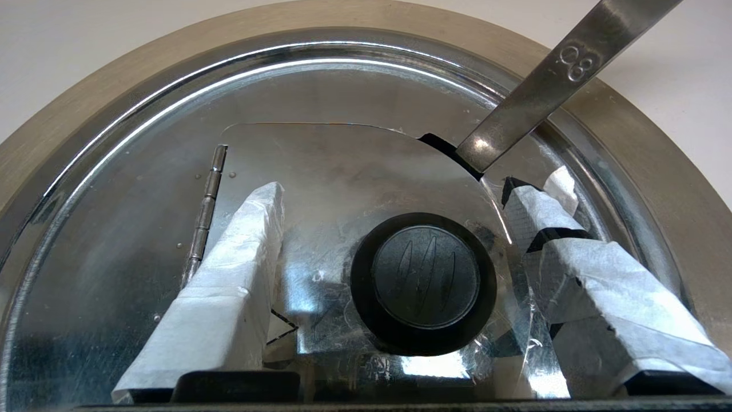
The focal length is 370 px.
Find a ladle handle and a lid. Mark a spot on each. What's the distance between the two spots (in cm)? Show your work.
Ladle handle: pixel (544, 85), depth ≈ 12.6 cm
Lid: pixel (343, 159), depth ≈ 11.5 cm
Offset across the image ≈ 7.3 cm
Depth offset = 12.6 - 11.5 = 1.1 cm
Straight-line distance = √(offset across the image² + depth offset²) = √(7.3² + 1.1²) = 7.4 cm
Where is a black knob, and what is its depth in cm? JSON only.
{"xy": [422, 282], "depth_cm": 11.1}
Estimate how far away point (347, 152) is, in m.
0.116
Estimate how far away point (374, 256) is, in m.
0.115
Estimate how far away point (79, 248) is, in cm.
11.9
